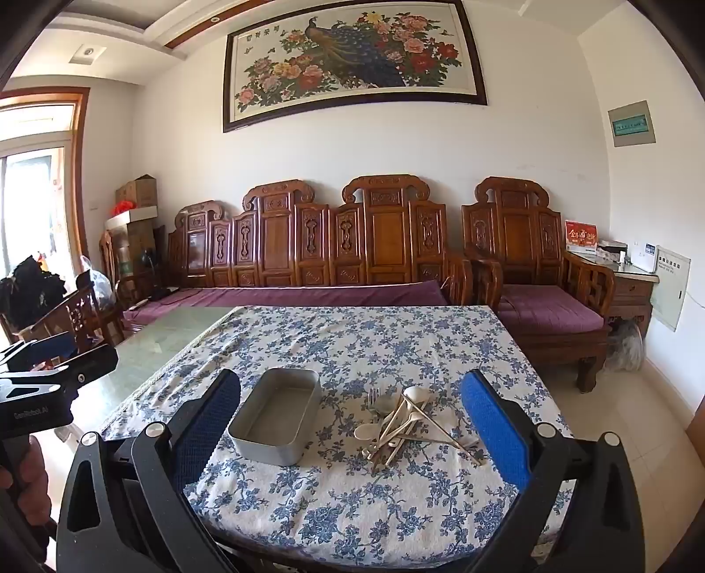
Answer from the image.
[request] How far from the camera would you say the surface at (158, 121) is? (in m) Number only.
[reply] 1.60
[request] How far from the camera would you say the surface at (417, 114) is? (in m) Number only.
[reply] 1.36
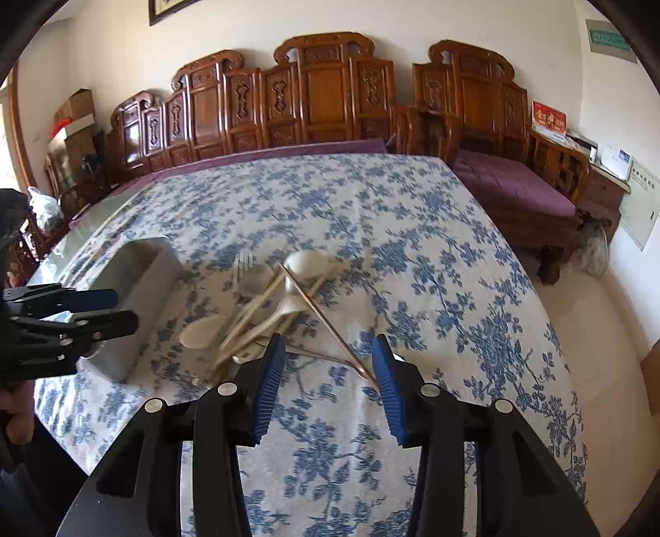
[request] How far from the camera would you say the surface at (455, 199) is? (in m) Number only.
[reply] 0.43
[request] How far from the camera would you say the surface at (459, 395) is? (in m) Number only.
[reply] 0.18
